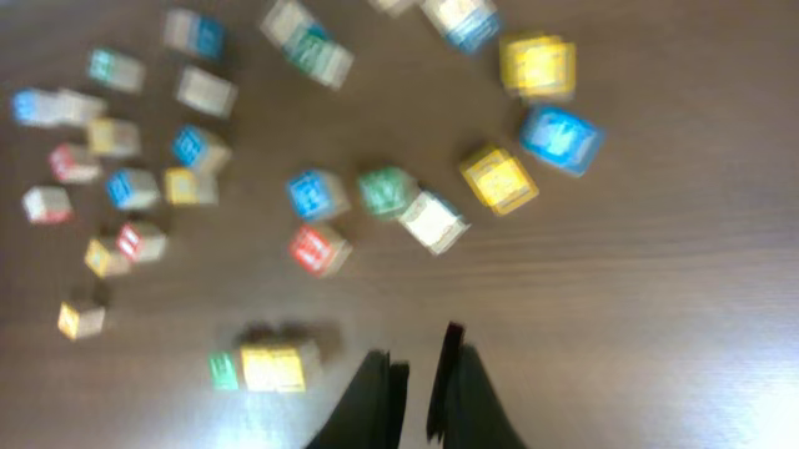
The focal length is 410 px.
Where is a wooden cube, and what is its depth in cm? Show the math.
Position in the image: (497, 178)
Edges: (476, 195), (520, 165)
Size in pixels = sqrt((520 - 476)^2 + (195 - 165)^2) = 53 px
Physical size: about 3.6 cm
Depth = focal length * physical size / size in pixels = 410 * 3.6 / 53 = 27.8 cm
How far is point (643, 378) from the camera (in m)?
0.280
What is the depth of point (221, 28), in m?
0.382
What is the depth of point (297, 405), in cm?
38.2
